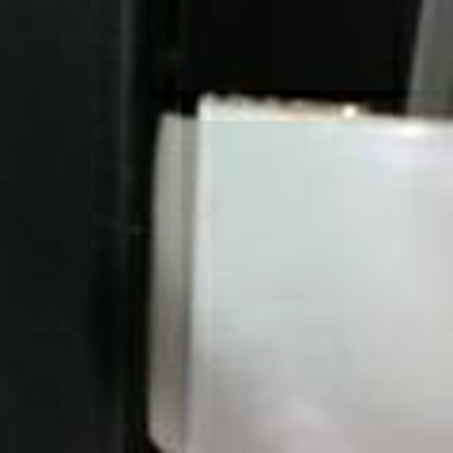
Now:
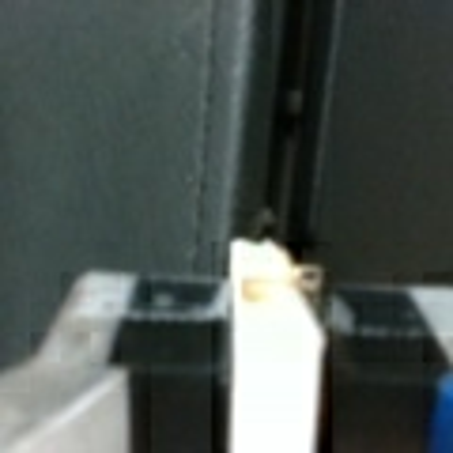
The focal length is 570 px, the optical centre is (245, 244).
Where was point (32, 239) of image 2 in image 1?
out of view
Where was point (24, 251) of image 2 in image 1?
out of view
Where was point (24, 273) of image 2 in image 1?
out of view
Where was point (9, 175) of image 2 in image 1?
out of view
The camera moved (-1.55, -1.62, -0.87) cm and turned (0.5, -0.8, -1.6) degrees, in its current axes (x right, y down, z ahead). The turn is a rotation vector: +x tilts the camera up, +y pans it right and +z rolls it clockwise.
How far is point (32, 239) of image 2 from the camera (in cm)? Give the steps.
In image 1: out of view, so can't triangulate
Depth by eye ≈ 22.3 cm
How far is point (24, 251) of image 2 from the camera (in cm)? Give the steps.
In image 1: out of view, so can't triangulate
Depth by eye ≈ 22.5 cm
